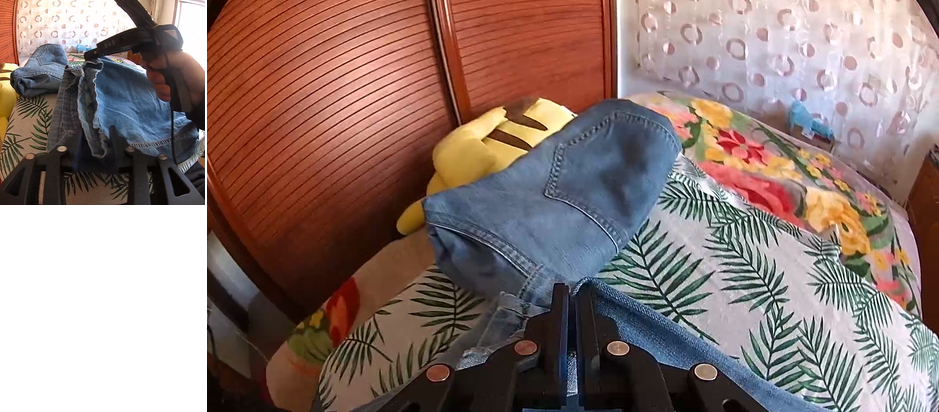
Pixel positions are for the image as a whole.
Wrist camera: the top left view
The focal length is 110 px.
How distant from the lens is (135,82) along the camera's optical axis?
0.21 meters

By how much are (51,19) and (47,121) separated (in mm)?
1940

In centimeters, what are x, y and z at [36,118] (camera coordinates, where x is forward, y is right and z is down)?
(18.1, -12.8, 3.0)

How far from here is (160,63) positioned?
0.372 ft

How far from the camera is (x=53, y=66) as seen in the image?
0.26 meters

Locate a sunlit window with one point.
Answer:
(204, 37)

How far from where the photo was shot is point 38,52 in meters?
0.31

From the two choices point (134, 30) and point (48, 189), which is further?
point (134, 30)

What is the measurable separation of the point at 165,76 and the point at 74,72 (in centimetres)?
14.8

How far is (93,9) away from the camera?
1.38m

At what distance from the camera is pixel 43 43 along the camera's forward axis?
149.5 cm

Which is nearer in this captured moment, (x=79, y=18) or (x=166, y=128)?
(x=166, y=128)

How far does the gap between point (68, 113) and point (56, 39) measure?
192.7cm

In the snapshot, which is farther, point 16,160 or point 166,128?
point 166,128

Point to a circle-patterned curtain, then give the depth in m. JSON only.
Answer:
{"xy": [67, 19], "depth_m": 1.377}

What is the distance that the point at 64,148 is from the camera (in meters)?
0.07

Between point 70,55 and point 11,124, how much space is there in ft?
4.12

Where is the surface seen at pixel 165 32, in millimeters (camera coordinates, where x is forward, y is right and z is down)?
(91, 75, -80)

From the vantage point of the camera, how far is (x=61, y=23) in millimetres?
1378
